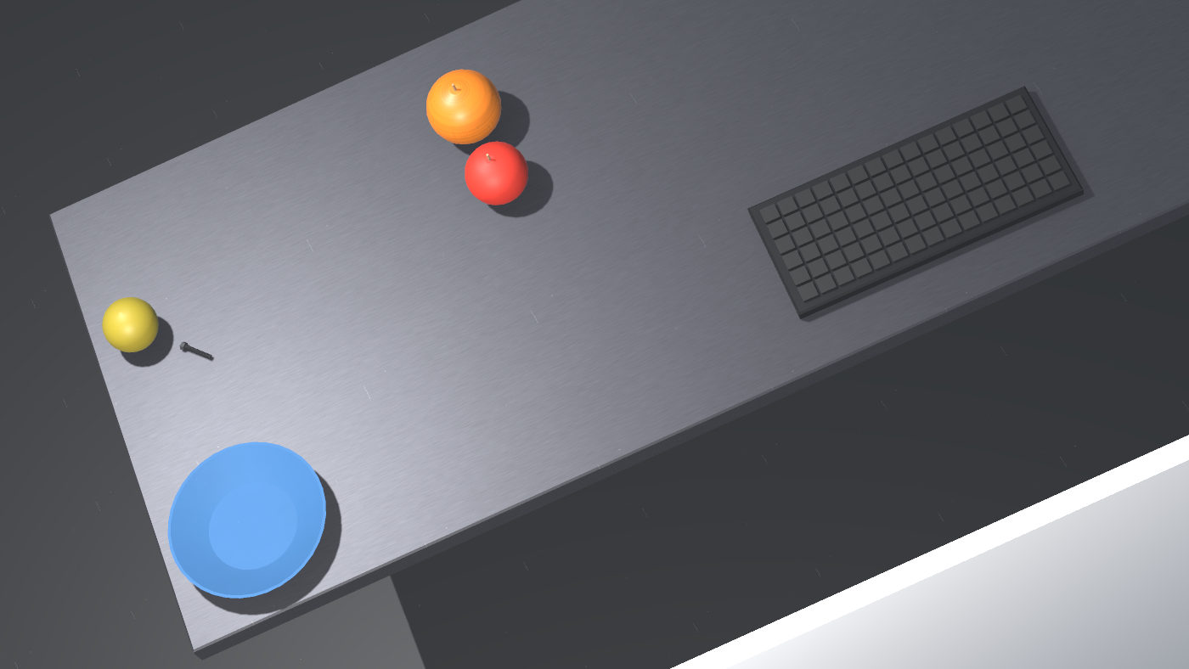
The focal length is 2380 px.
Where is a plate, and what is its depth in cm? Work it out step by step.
Location: (246, 520)
Edges: (187, 579), (305, 461)
Size in the image = sqrt((305 - 187)**2 + (579 - 461)**2) = 167 px
Real size ~ 16.1 cm
Distance = focal length * real size / size in the image = 2380 * 16.1 / 167 = 229.4 cm
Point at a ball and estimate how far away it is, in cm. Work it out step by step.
Location: (130, 324)
Edges: (102, 324), (158, 324)
Size in the image = 158 - 102 = 56 px
Real size ~ 5.6 cm
Distance = focal length * real size / size in the image = 2380 * 5.6 / 56 = 238.0 cm
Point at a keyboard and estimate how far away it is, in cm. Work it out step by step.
Location: (914, 202)
Edges: (774, 263), (1054, 139)
Size in the image = sqrt((1054 - 774)**2 + (263 - 139)**2) = 306 px
Real size ~ 30.0 cm
Distance = focal length * real size / size in the image = 2380 * 30.0 / 306 = 233.3 cm
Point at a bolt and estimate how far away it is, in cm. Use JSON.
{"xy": [194, 350], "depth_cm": 242.9}
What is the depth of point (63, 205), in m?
3.580
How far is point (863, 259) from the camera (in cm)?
231.2
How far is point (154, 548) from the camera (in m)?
3.318
